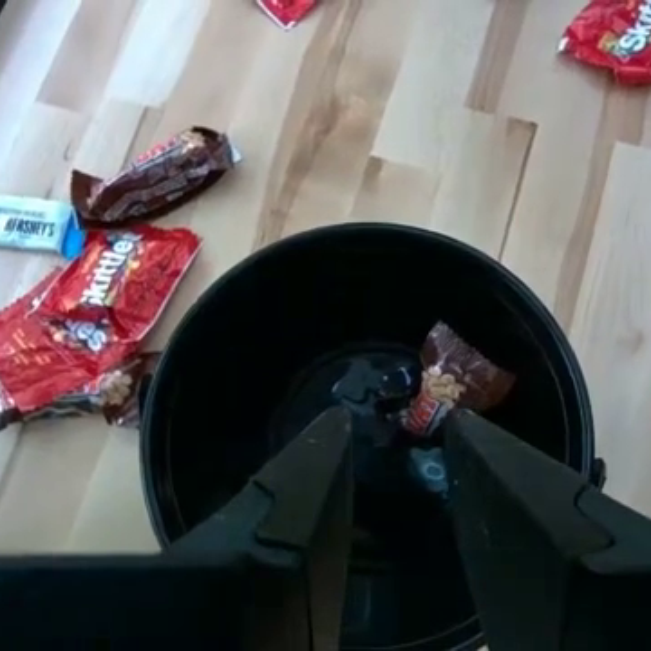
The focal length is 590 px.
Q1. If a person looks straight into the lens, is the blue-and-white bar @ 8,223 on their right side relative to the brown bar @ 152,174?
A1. yes

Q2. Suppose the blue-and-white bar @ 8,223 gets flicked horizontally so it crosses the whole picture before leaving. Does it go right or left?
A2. right

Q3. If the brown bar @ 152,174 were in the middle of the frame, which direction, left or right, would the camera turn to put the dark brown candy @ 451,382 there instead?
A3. right

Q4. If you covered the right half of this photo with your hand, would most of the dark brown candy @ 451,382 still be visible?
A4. no

